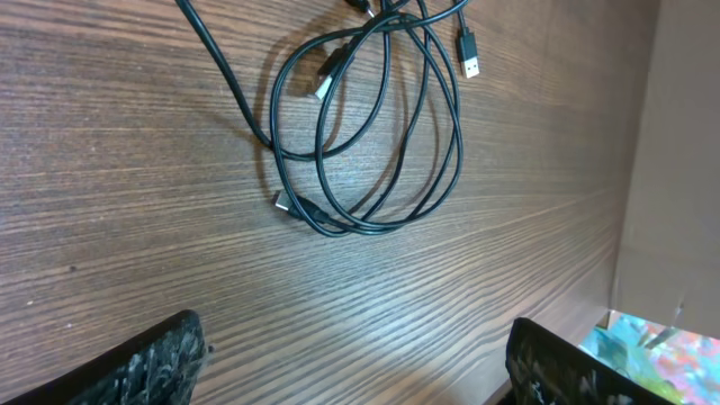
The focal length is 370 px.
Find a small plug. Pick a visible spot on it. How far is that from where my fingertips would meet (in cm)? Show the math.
Where the fingertips would meet: at (357, 332), depth ≈ 9.5 cm
Small plug: at (466, 38), depth ≈ 26.1 cm
Forward = object depth − fingertip depth = 26.1 − 9.5 = 16.6 cm
Right of the fingertips ≈ 7.7 cm
Down from the fingertips ≈ -15.2 cm
Total distance = √(forward² + right² + down²) = √(16.6² + 7.7² + (-15.2)²) = 23.8 cm
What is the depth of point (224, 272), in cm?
17.1
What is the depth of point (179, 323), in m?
0.084
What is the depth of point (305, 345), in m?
0.212
